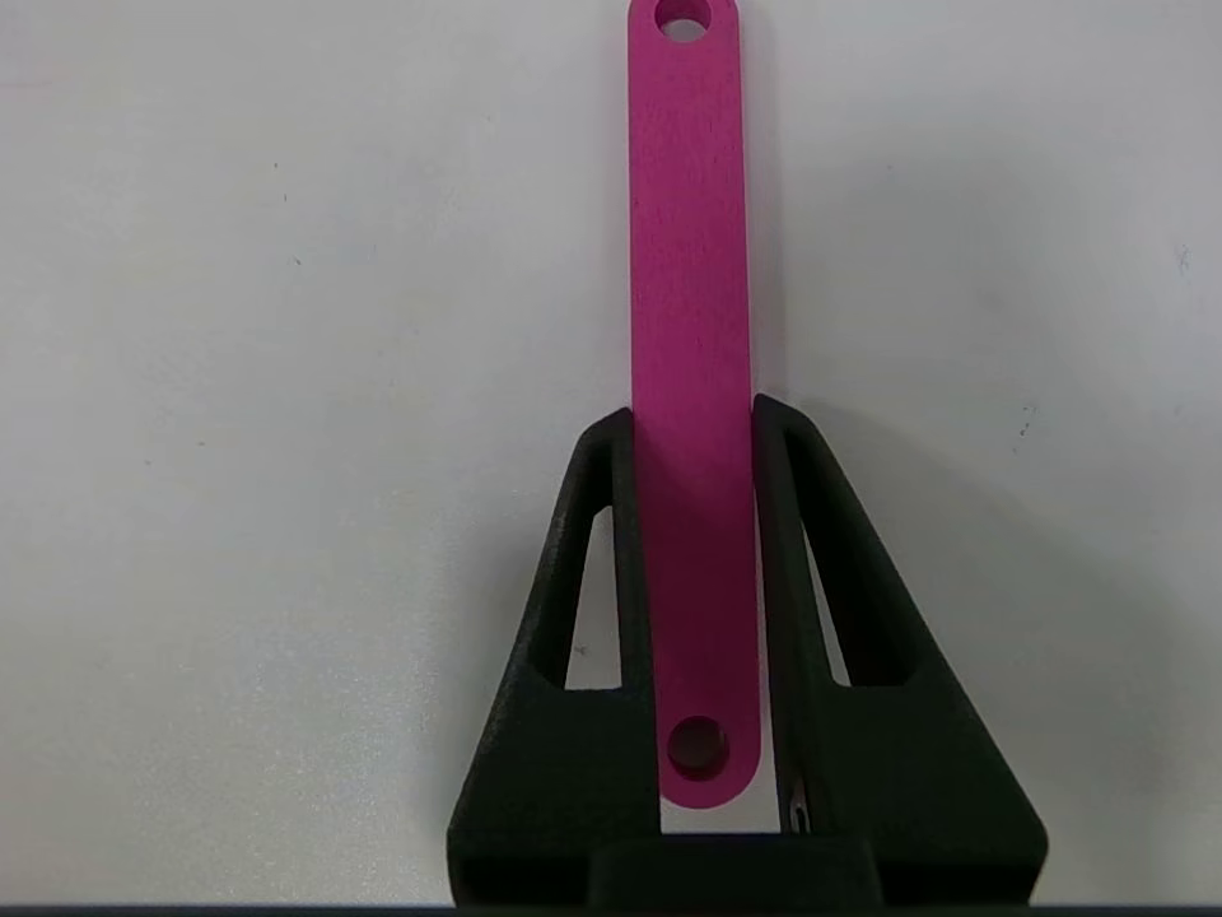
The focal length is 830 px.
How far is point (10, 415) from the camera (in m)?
0.143
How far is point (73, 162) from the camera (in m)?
0.148
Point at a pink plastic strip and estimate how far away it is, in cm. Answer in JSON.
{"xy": [688, 182], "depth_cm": 12.7}
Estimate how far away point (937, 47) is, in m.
0.134
